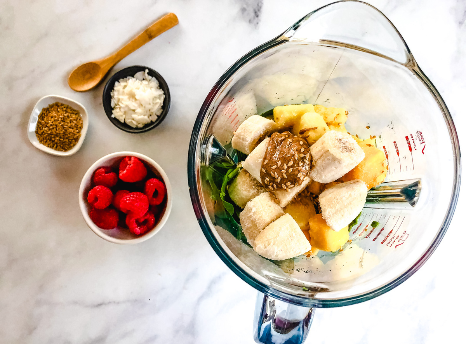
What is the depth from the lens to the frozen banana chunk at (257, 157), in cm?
26.4
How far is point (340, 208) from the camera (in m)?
0.25
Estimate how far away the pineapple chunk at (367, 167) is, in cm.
26.8
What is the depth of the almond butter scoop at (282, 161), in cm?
25.7
